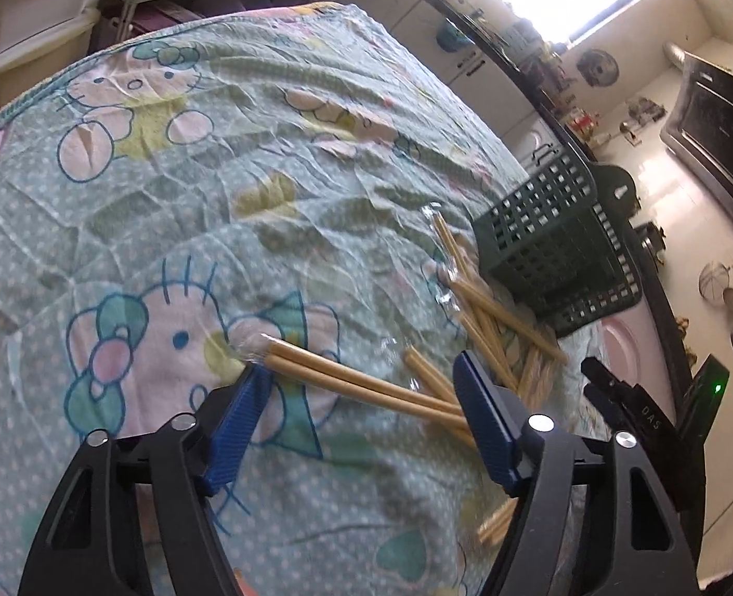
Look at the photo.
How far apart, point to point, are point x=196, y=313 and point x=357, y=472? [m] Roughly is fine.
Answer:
Roughly 0.09 metres.
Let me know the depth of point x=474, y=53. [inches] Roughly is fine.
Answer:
Its depth is about 46 inches.
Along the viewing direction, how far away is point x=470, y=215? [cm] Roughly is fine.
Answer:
Its depth is about 29 centimetres.
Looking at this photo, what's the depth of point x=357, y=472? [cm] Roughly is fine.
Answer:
About 12 centimetres.
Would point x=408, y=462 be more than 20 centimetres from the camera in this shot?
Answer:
no
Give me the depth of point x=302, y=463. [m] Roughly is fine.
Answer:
Somewhere near 0.11 metres.
